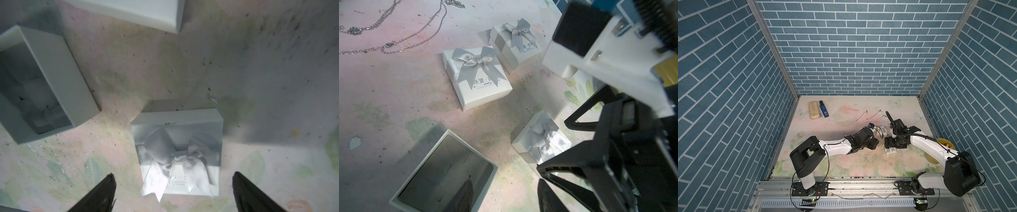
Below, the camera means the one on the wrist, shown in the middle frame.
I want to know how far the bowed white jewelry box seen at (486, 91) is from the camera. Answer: About 15.2 centimetres
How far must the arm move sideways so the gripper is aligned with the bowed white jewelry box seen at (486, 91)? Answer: 2.4 centimetres to the left
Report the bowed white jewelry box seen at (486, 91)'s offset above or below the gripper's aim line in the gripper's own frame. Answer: 4.2 centimetres up
